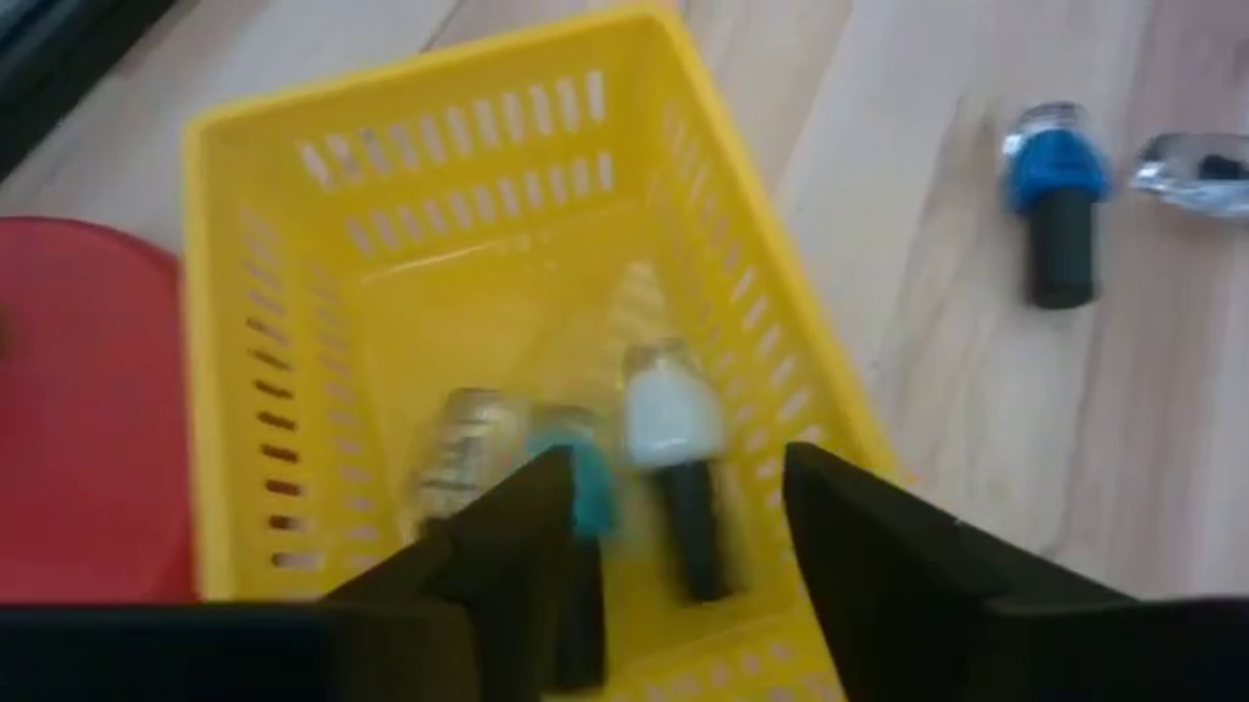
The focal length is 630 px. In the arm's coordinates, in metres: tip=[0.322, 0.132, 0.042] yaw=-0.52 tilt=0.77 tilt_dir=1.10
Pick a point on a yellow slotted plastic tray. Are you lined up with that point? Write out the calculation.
Yellow slotted plastic tray: pixel (479, 213)
Where the gripper would land if lowered straight down: (680, 508)
Offset right in the picture ≈ -0.054 m
Offset up in the picture ≈ 0.082 m
Picture right, in the arm's axes = (cos(yaw), sin(yaw)) = (cos(-0.52), sin(-0.52)) = (0.868, -0.497)
Picture up, in the arm's axes = (-sin(yaw), cos(yaw)) = (0.497, 0.868)
Move = offset right * picture right + offset up * picture up = -0.054 * (0.868, -0.497) + 0.082 * (0.497, 0.868) = (-0.006, 0.098) m
Target = tip + move = (0.322, 0.132) + (-0.006, 0.098) = (0.316, 0.230) m
Distance to move = sqrt((-0.006)^2 + 0.098^2) = 0.098 m
Lined up (within 0.02 m)? 0.098 >= 0.02, so no
